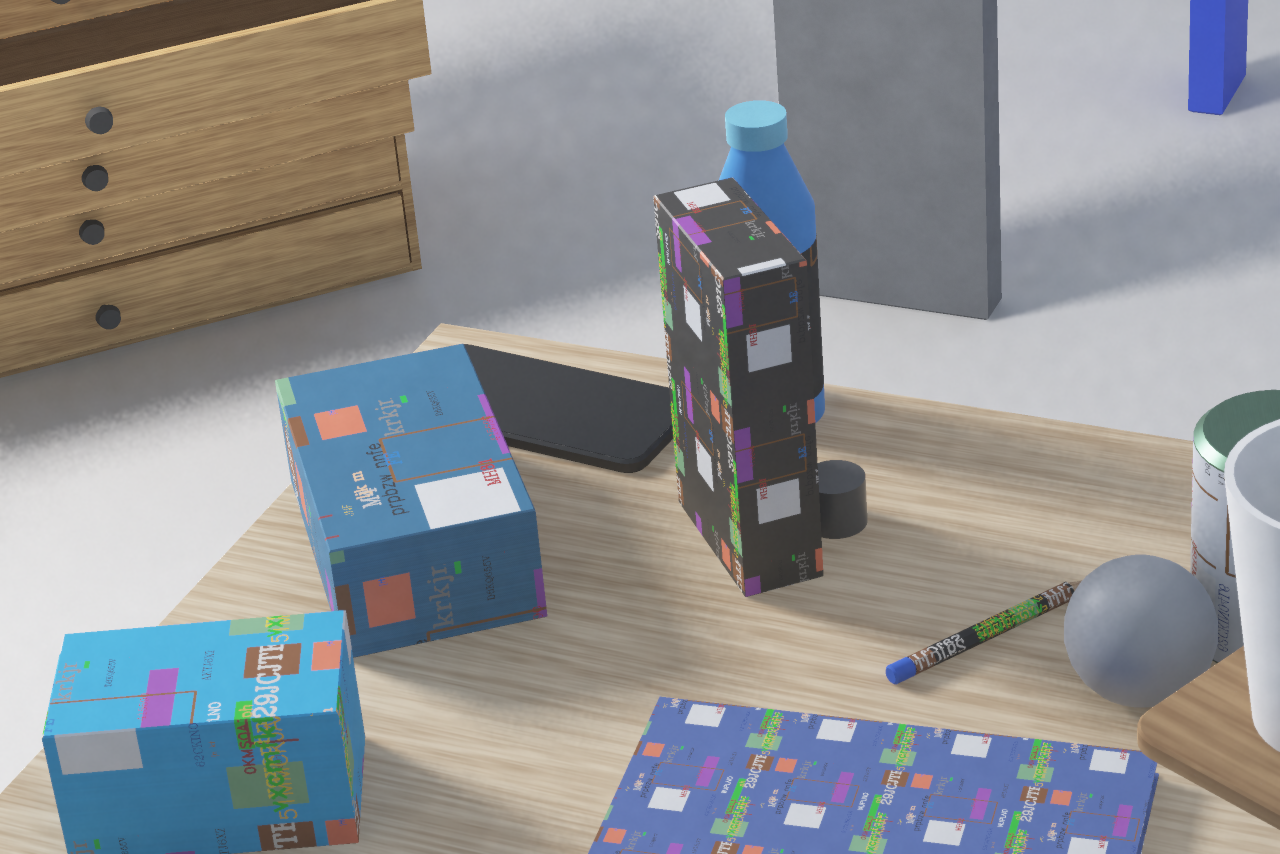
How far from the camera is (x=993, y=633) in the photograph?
138.4cm

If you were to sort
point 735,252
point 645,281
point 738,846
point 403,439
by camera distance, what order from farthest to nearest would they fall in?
point 645,281 > point 403,439 > point 735,252 > point 738,846

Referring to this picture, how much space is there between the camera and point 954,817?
1.265 metres

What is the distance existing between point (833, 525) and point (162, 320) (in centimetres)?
201.2

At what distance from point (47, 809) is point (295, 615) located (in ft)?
0.459

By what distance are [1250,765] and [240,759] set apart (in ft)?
1.484

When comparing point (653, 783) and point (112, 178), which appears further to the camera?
point (112, 178)

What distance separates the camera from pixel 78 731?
1.264 metres

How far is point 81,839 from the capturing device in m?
1.292

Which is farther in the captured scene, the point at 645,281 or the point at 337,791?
the point at 645,281

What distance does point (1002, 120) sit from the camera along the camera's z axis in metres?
3.689

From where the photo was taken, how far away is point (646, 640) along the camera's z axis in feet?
4.623

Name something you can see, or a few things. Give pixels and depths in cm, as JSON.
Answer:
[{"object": "box", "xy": [207, 737], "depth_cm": 126.6}, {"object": "pencil", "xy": [980, 632], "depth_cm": 138.2}]

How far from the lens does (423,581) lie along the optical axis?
1.403m

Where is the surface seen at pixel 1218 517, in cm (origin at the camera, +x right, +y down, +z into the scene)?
(25.0, 3.9, 131.5)

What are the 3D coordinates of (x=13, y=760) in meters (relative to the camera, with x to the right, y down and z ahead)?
(-0.565, 0.301, 2.747)

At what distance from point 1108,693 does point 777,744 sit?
0.475 ft

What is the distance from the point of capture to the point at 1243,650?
106.8cm
